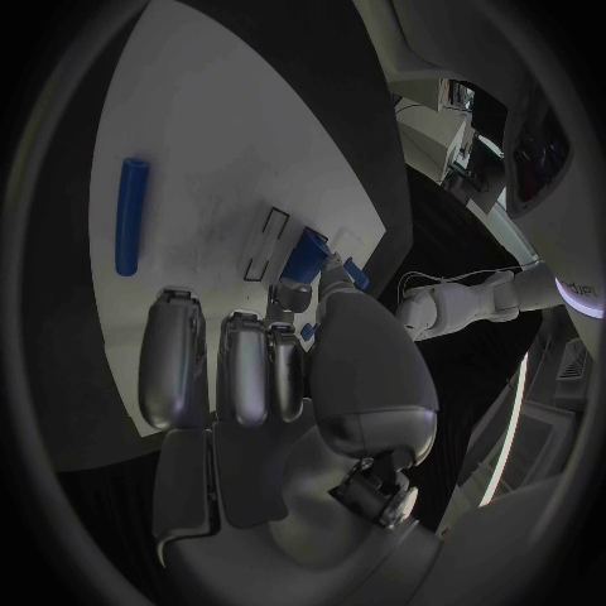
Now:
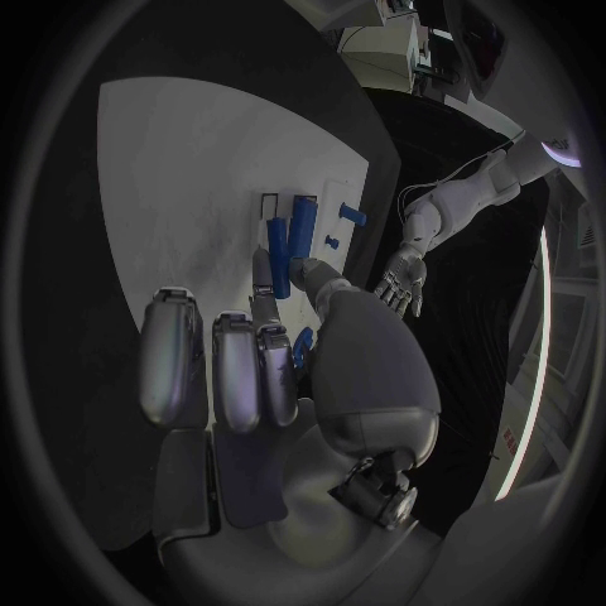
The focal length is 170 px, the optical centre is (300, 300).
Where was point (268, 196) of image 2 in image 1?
[278, 212]
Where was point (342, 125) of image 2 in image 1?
[374, 182]
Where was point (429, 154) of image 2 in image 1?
[439, 247]
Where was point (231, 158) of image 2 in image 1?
[254, 150]
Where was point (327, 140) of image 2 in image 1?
[356, 189]
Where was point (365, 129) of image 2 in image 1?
[393, 197]
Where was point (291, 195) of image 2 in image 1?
[302, 224]
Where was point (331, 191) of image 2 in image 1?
[343, 240]
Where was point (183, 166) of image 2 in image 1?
[200, 128]
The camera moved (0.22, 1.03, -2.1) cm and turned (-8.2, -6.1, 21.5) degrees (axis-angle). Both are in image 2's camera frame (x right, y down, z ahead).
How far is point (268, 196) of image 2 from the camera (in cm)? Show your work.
Same point in image 1: (278, 212)
Lens distortion: too large to triangulate
Depth by eye ≈ 15.0 cm
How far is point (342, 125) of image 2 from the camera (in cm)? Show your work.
Same point in image 1: (374, 182)
Lens distortion: too large to triangulate
Depth by eye ≈ 19.8 cm
